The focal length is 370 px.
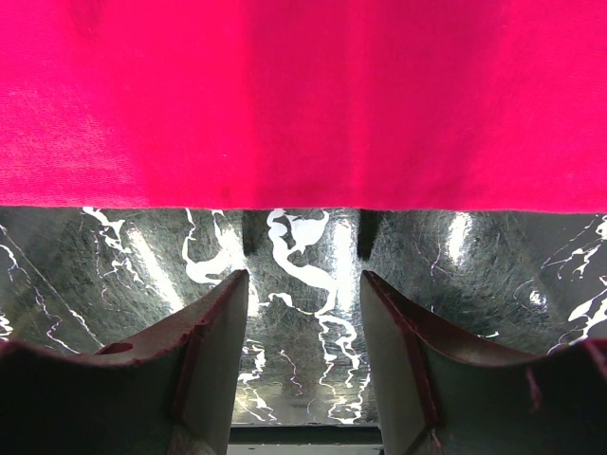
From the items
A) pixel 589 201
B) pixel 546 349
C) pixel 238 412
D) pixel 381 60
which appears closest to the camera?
pixel 381 60

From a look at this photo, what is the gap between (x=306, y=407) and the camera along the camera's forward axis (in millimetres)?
258

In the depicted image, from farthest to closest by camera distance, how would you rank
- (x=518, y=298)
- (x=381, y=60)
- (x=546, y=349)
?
(x=546, y=349)
(x=518, y=298)
(x=381, y=60)

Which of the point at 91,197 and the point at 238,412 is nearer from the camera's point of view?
the point at 91,197

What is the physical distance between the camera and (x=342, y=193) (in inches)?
5.04

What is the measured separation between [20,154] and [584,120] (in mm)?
176

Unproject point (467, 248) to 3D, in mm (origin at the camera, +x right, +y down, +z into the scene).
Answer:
(63, 7, 147)

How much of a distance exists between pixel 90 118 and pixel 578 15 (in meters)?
0.135

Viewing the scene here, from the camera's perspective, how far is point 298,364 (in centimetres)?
21.5

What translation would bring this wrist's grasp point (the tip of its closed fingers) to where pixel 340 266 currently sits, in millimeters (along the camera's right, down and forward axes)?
(16, -5, 7)

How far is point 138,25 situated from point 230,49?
0.024 m

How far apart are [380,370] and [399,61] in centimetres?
8.8

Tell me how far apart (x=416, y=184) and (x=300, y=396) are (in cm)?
17.9

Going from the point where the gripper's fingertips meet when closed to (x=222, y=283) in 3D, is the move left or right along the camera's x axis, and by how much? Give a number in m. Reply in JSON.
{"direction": "left", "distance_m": 0.028}

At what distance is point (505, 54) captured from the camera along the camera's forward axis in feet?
0.317

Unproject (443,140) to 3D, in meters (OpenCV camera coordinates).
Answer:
(0.042, -0.028, 0.114)

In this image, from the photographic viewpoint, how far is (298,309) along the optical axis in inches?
7.00

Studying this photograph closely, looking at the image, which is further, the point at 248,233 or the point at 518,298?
the point at 518,298

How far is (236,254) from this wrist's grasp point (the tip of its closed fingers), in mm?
29

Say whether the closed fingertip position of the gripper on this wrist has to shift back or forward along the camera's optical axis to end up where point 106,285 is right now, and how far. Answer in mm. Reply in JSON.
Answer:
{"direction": "forward", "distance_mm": 20}

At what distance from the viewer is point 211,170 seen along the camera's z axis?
12.2 centimetres

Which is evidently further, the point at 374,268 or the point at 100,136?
the point at 374,268

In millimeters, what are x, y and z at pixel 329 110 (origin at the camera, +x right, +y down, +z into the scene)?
(6, -35, 108)

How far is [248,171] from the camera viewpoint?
122mm

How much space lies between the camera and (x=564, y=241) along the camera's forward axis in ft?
0.469

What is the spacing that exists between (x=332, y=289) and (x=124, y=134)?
0.336ft

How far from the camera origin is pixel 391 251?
0.490 feet
